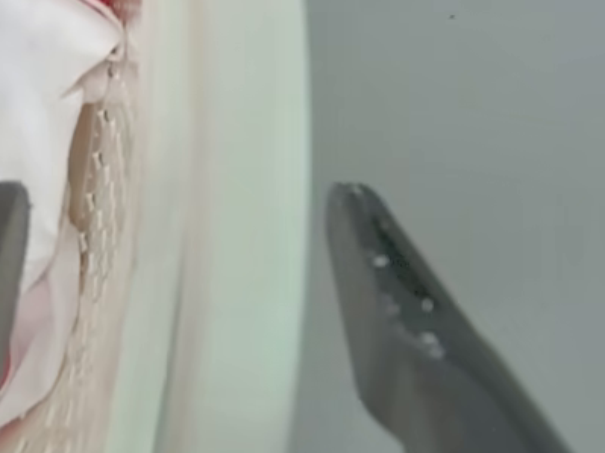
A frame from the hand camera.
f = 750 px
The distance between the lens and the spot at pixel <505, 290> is 11 in.
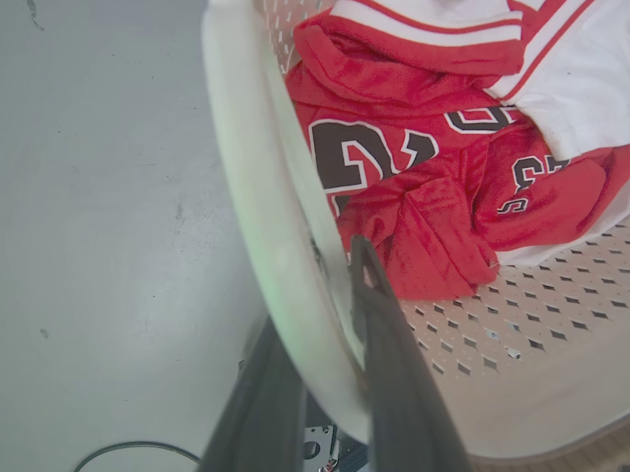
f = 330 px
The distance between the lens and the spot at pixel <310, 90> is 8 in.
